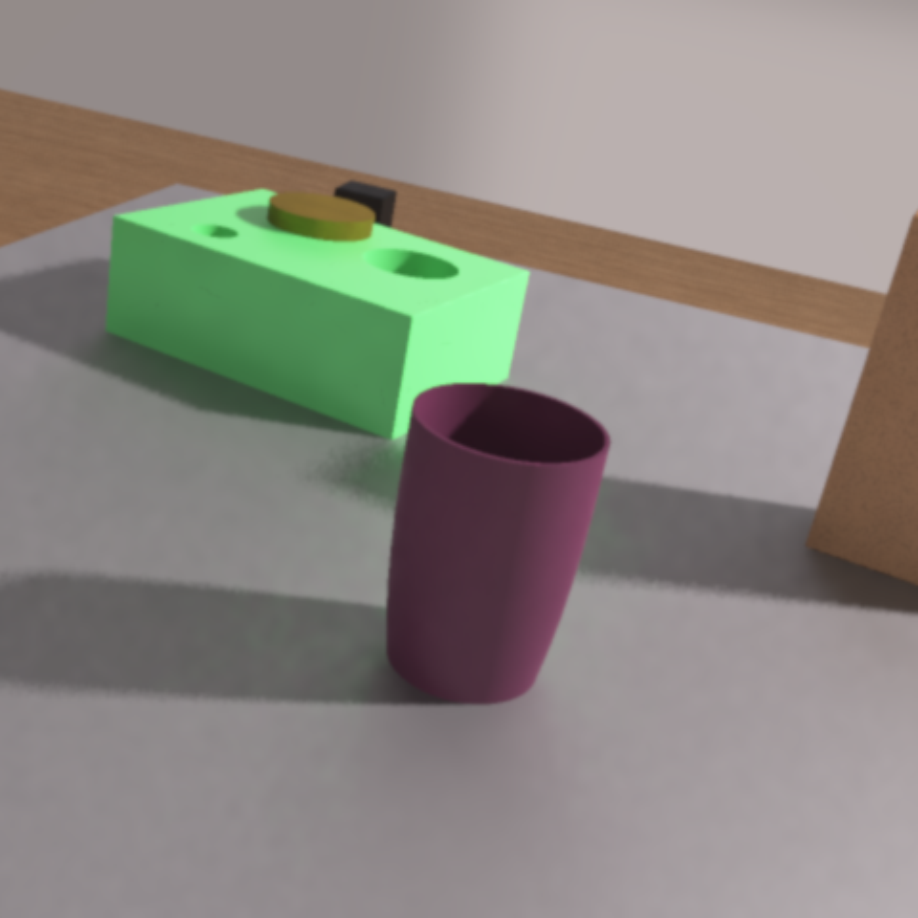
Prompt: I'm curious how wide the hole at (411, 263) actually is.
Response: 42mm

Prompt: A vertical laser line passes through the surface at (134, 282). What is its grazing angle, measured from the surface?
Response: 0°

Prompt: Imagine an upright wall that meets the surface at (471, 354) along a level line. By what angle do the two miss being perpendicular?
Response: 90°

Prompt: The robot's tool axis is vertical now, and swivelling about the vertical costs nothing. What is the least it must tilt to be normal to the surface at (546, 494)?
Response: 90°

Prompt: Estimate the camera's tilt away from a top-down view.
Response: 66°

